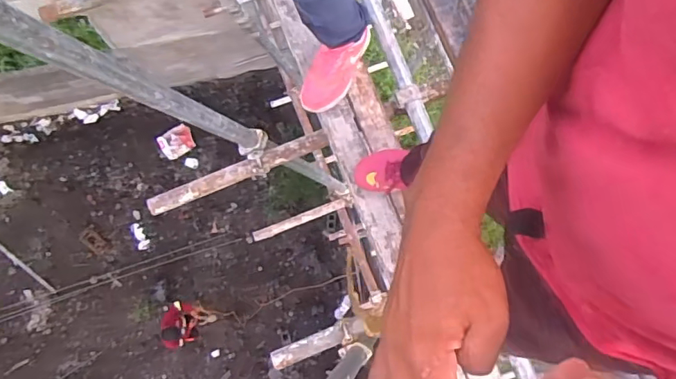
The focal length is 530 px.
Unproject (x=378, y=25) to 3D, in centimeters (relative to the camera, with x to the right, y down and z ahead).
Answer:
(11.7, -47.3, 153.0)

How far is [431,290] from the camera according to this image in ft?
1.063

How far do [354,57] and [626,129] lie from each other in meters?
1.183

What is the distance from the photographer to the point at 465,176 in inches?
13.33

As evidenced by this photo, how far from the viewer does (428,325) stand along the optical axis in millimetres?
316

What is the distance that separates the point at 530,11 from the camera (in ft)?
1.100

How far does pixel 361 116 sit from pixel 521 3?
1173mm

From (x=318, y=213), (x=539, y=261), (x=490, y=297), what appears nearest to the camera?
(x=490, y=297)

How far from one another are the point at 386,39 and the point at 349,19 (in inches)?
10.83

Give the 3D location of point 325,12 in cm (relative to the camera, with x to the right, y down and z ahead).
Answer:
(-2.9, -39.5, 118.2)

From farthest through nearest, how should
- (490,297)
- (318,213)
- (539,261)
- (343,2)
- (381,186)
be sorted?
(318,213) > (381,186) > (343,2) > (539,261) > (490,297)

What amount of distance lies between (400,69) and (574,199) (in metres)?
1.180

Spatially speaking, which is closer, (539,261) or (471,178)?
(471,178)

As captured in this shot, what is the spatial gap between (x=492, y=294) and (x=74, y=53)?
689 mm

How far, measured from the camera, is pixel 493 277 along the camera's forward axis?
0.326 m

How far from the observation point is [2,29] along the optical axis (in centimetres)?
64.2

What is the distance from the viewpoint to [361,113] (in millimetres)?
1496

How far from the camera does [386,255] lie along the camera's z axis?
1.401 metres

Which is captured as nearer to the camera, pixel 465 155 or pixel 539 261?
pixel 465 155

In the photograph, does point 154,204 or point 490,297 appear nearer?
point 490,297

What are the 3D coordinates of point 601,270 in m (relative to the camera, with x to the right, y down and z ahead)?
(0.184, 0.057, 0.370)

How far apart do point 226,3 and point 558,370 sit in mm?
1984

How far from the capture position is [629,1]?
0.272 metres
